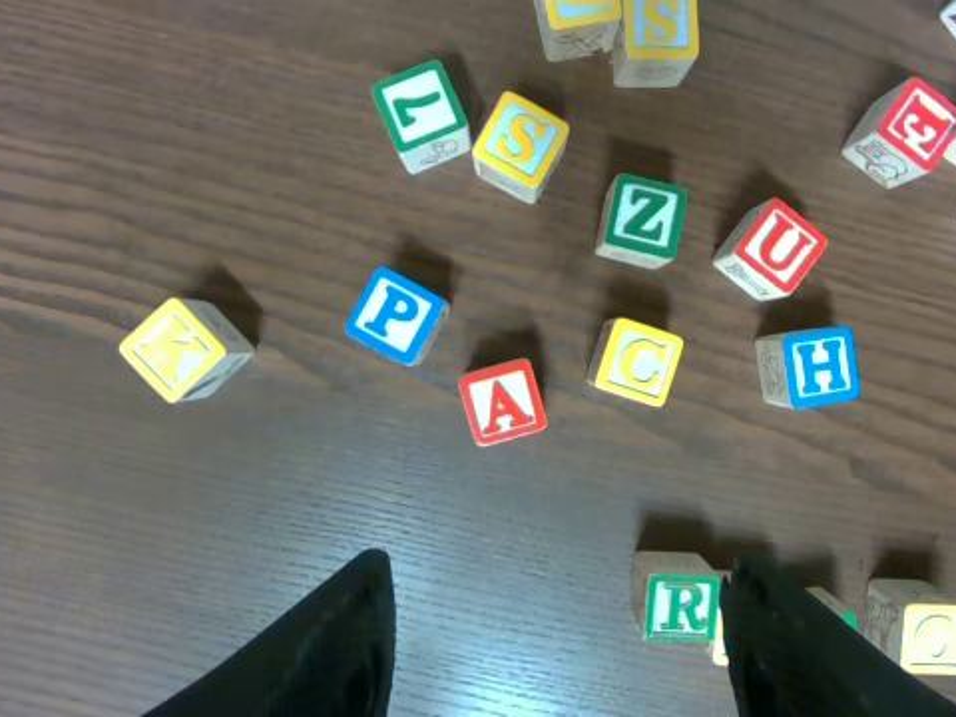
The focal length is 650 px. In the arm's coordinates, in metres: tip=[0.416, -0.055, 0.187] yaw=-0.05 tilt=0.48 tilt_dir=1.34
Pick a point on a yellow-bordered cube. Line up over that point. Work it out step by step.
Yellow-bordered cube: pixel (184, 349)
Going straight down, the gripper lands at: (510, 441)
Gap right in the image ~ -0.127 m
Gap up in the image ~ 0.038 m
Image right, in the arm's axes = (cos(yaw), sin(yaw)) = (cos(-0.05), sin(-0.05)) = (0.999, -0.050)
Image up, in the arm's axes = (-sin(yaw), cos(yaw)) = (0.050, 0.999)
Move = gap right * image right + gap up * image up = -0.127 * (0.999, -0.050) + 0.038 * (0.050, 0.999) = (-0.125, 0.044) m
Goal = tip + move = (0.416, -0.055) + (-0.125, 0.044) = (0.291, -0.011) m
Distance to move = sqrt((-0.125)**2 + 0.044**2) = 0.133 m
Lined up to begin with (within 0.02 m)? 0.133 >= 0.02, so no
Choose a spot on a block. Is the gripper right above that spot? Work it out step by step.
Block: pixel (415, 96)
Going straight down, the gripper lands at: (510, 441)
Gap right in the image ~ -0.040 m
Gap up in the image ~ 0.138 m
Image right, in the arm's axes = (cos(yaw), sin(yaw)) = (cos(-0.05), sin(-0.05)) = (0.999, -0.050)
Image up, in the arm's axes = (-sin(yaw), cos(yaw)) = (0.050, 0.999)
Move = gap right * image right + gap up * image up = -0.040 * (0.999, -0.050) + 0.138 * (0.050, 0.999) = (-0.033, 0.140) m
Goal = tip + move = (0.416, -0.055) + (-0.033, 0.140) = (0.383, 0.085) m
Distance to move = sqrt((-0.033)**2 + 0.140**2) = 0.144 m
Lined up (within 0.02 m)? 0.144 >= 0.02, so no
